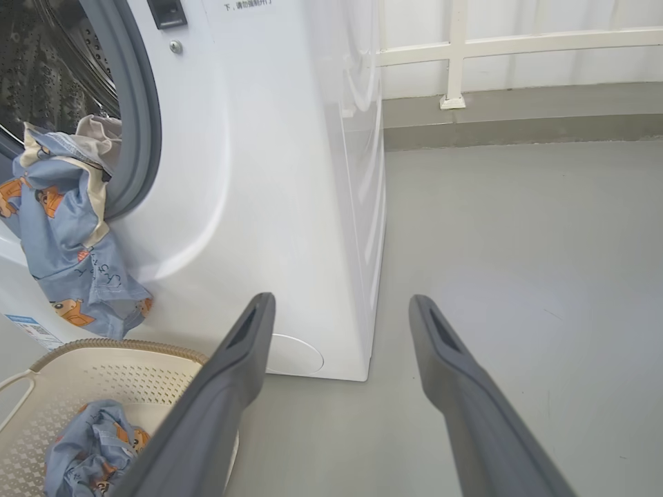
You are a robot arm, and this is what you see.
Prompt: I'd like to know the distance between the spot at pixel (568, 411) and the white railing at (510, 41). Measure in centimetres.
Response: 83.9 cm

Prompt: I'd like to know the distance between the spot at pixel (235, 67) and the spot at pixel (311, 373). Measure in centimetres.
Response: 39.8 cm

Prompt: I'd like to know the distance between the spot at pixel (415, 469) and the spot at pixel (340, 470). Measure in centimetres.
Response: 9.1 cm

